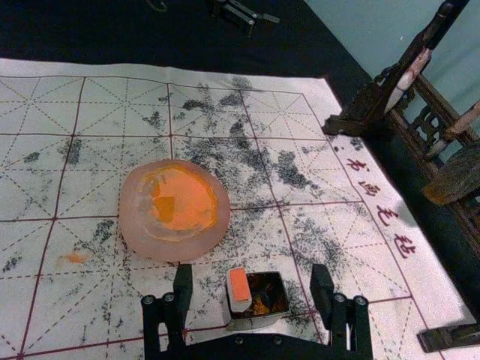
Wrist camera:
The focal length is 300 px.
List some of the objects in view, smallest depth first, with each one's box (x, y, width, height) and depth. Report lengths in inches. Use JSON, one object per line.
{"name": "white calligraphy felt mat", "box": [0, 60, 480, 300], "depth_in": 8.3}
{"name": "calligraphy brush", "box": [422, 141, 58, 64], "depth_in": 9.0}
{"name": "calligraphy brush", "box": [425, 100, 55, 60], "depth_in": 9.5}
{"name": "round pink paint dish", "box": [119, 160, 111, 102], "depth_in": 9.9}
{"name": "dark wooden brush rack", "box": [323, 0, 157, 259], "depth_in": 14.6}

